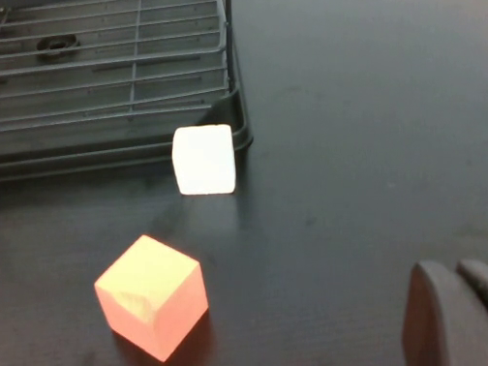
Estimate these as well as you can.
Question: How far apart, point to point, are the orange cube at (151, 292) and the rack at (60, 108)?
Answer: 20.9 centimetres.

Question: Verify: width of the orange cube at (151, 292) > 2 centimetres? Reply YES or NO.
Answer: YES.

